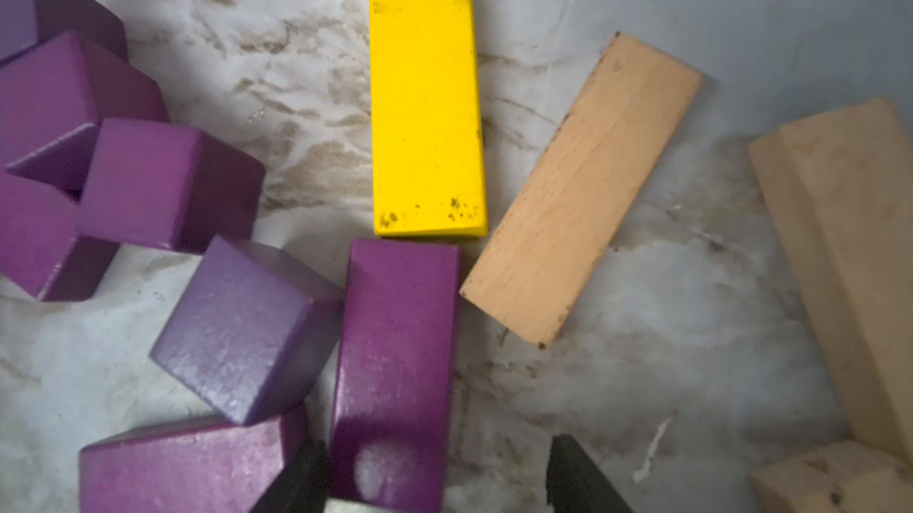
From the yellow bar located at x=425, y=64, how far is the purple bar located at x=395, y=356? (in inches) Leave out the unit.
2.8

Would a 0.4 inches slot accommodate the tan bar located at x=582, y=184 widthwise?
no

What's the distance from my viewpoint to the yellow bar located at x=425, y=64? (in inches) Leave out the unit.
4.3

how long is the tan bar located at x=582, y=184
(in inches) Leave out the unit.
3.0

